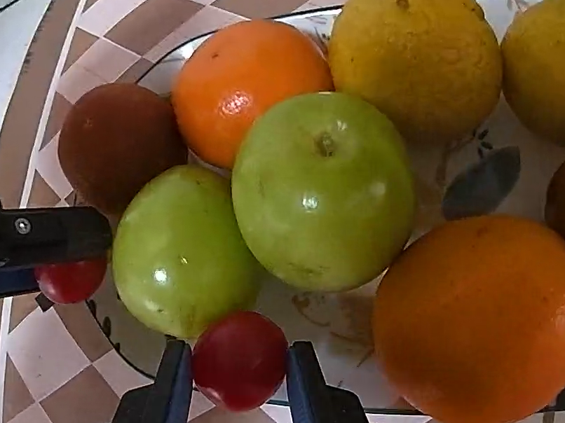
[request] What horizontal direction, left or right, takes the oval patterned plate near (499, 170) to the red tomato near (238, 360) in this picture?
A. right
B. left
[reply] B
[request] To get the oval patterned plate near (499, 170) to the red tomato near (238, 360), which way does it have to go in the frame: down or up?
A. down
B. up
[reply] A
[request] Is the red tomato near (238, 360) narrow enough relative to a 1.4 cm gripper opening?
A. No
B. Yes
[reply] A
